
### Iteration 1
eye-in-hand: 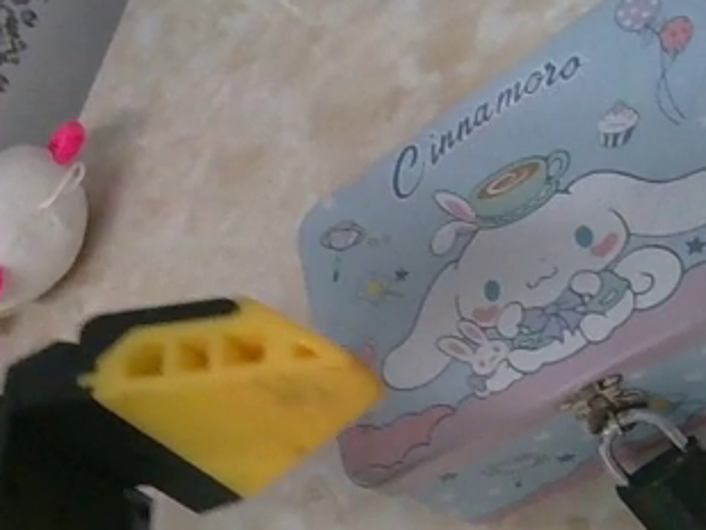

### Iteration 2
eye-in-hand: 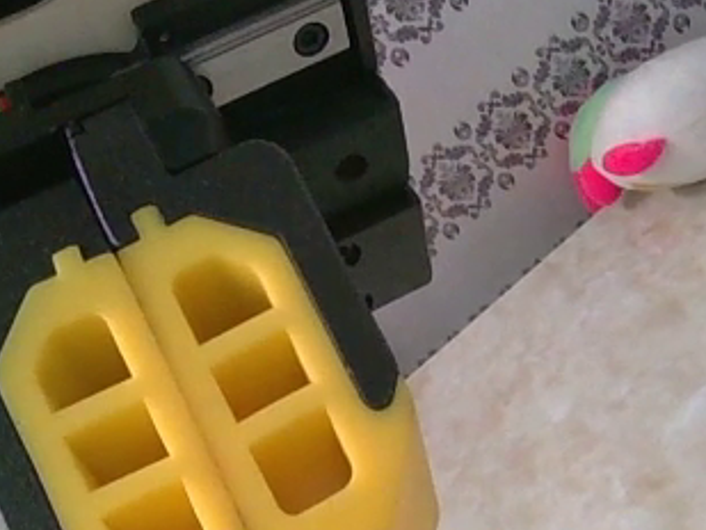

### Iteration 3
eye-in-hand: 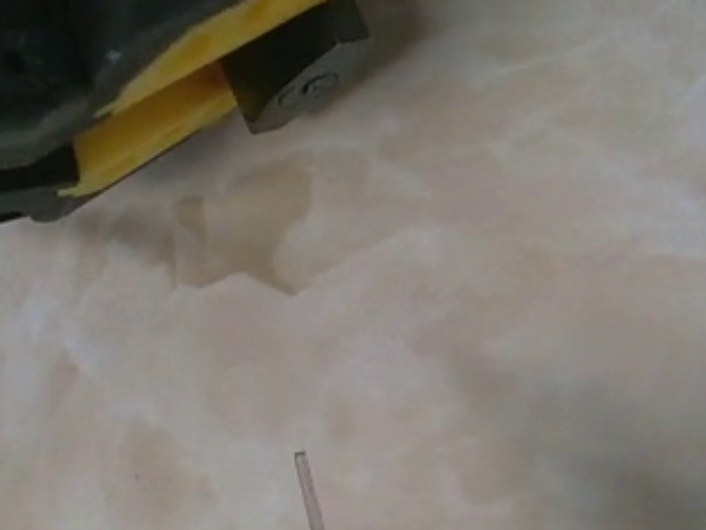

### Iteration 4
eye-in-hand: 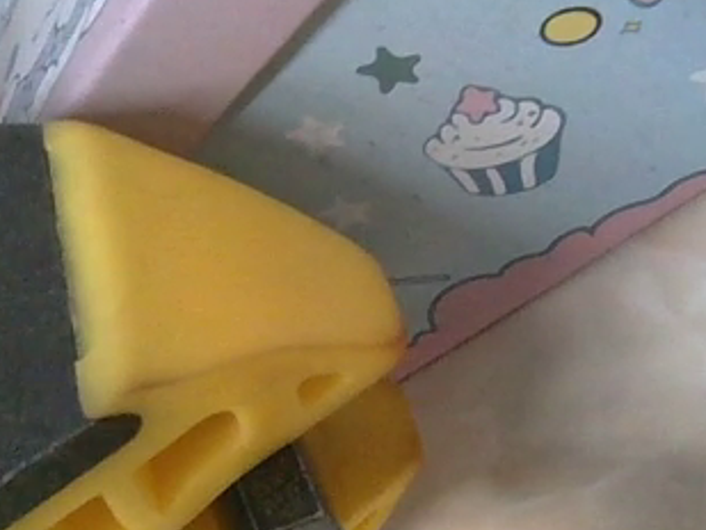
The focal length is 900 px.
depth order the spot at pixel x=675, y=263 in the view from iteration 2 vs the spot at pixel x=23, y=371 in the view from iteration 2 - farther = spot at pixel x=675, y=263 in the view from iteration 2
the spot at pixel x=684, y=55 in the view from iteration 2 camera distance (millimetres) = 574
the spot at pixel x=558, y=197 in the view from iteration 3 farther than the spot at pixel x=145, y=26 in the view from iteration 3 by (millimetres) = 32
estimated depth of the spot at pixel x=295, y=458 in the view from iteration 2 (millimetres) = 110
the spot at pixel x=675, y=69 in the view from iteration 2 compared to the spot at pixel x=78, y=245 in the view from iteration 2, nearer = spot at pixel x=78, y=245 in the view from iteration 2
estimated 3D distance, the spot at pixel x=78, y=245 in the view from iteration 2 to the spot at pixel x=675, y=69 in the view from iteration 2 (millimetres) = 522
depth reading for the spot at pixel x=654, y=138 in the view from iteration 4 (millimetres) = 114
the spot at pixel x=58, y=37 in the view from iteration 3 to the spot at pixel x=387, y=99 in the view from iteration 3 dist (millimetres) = 73
